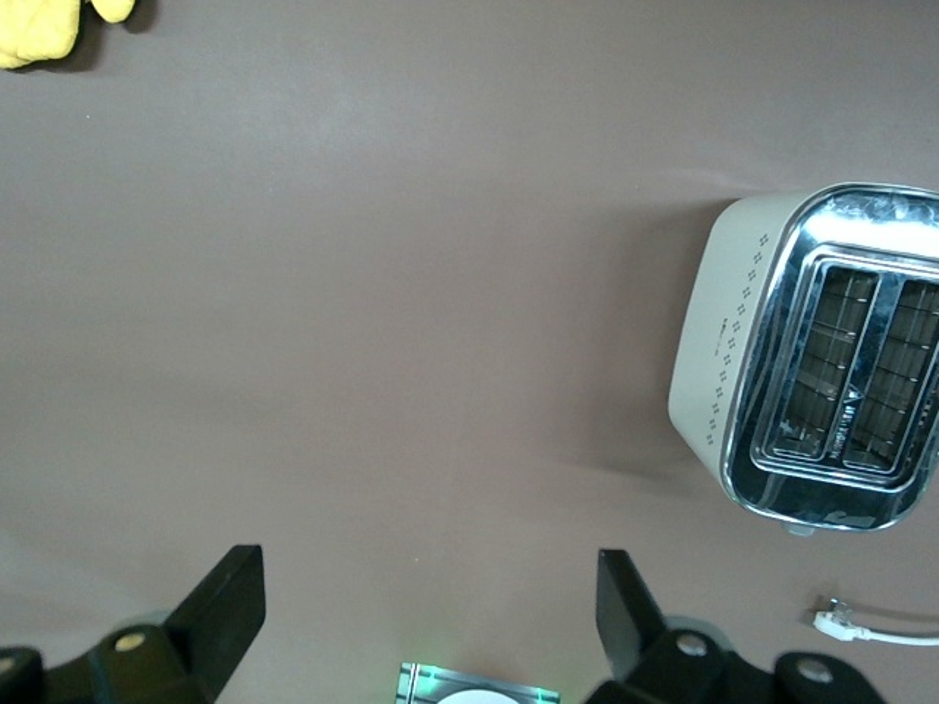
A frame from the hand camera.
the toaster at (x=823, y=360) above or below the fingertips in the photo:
above
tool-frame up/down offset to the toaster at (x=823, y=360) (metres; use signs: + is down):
-0.025
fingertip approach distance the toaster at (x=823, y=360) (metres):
0.261
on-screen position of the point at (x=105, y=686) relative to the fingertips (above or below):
below
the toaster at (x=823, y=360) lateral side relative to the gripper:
right
